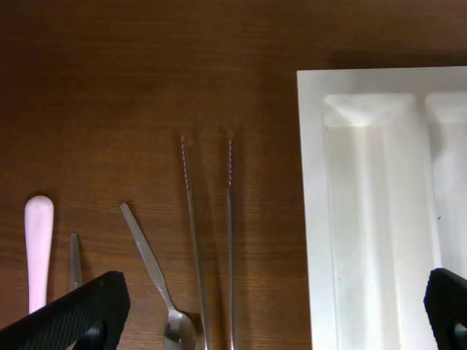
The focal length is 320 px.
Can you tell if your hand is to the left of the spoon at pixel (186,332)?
Nope
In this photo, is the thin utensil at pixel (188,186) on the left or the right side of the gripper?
Left
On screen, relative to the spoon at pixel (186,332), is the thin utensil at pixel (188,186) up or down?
Up
